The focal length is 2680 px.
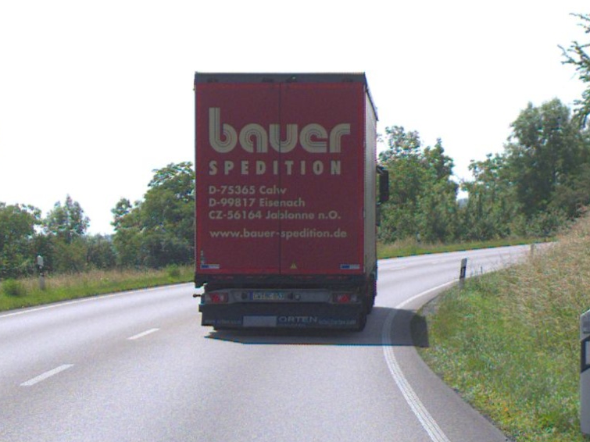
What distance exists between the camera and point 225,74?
39.1 meters

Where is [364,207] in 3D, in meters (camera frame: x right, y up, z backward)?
(1.01, 0.20, -39.02)

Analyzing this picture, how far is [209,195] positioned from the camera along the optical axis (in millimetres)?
38844

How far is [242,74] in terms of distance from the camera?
39.1 meters

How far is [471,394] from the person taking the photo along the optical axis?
25.8 metres

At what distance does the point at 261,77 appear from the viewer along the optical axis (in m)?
38.9

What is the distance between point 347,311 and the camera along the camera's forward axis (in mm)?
39134

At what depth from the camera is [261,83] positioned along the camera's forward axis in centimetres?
3910

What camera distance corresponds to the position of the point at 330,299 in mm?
39229

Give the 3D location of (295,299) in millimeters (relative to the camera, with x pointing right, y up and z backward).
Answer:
(5, -1141, -39227)

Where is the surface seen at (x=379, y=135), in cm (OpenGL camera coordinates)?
(122, 122, -3879)

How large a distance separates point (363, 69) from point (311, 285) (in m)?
4.82

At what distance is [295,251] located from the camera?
39.1 m
